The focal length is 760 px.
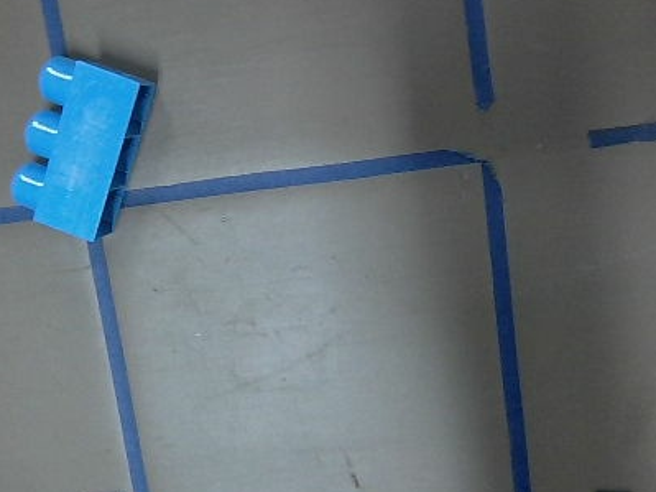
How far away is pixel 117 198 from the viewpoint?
1.468ft

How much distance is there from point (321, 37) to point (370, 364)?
0.196m

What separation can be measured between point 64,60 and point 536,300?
303 millimetres

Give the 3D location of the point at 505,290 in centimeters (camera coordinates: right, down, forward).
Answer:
(10.4, 2.6, 45.3)

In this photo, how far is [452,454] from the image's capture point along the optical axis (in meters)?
0.476

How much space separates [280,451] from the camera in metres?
0.481

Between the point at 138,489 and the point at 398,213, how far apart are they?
0.244 m

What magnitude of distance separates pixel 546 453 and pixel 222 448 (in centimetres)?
20.0

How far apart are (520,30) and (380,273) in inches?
6.24

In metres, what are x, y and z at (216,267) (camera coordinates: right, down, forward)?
(-0.068, 0.013, 0.460)

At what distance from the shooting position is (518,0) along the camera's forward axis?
42.0 centimetres

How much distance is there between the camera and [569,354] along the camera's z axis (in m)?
0.459

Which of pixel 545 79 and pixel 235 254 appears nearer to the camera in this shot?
pixel 545 79

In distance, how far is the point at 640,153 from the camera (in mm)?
434

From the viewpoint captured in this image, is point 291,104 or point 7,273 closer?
point 291,104

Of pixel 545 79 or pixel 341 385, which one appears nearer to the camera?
pixel 545 79

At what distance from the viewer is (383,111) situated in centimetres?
43.6

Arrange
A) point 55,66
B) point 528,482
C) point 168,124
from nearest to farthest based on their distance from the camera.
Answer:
point 55,66 → point 168,124 → point 528,482

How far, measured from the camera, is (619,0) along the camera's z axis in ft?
1.371

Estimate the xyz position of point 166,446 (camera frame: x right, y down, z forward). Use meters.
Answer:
(-0.102, 0.127, 0.485)

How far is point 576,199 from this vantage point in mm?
441

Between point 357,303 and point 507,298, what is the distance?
0.289ft

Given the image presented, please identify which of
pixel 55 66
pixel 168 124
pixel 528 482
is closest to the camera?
pixel 55 66
